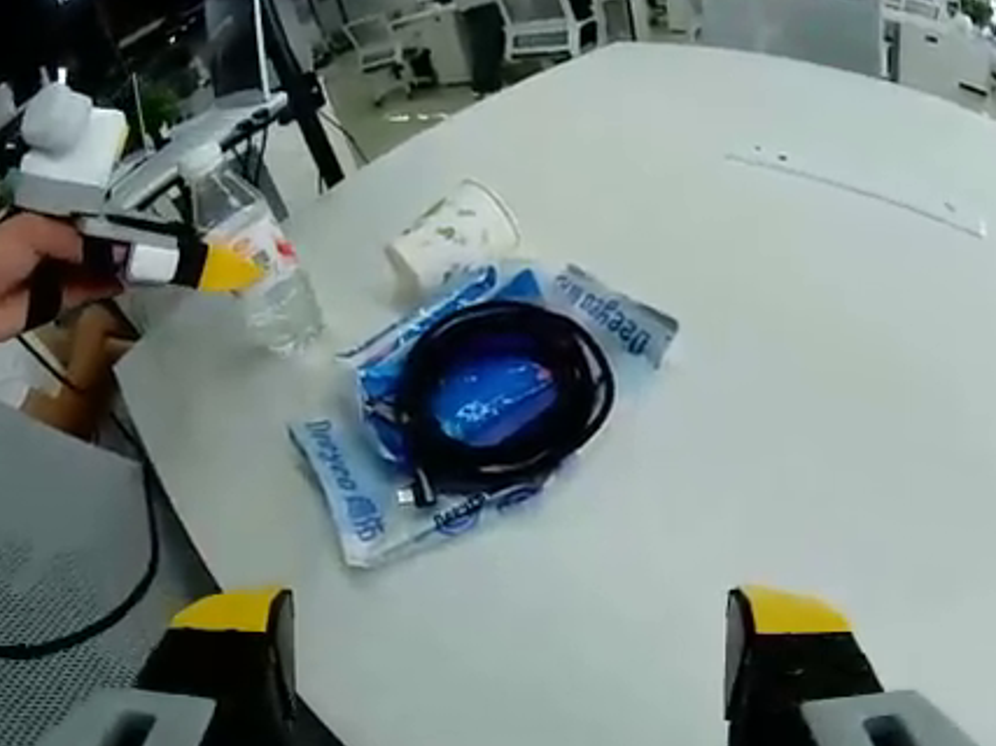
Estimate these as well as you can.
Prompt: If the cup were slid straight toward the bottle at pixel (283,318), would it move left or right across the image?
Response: left

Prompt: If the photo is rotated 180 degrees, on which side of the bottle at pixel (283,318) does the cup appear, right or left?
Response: left

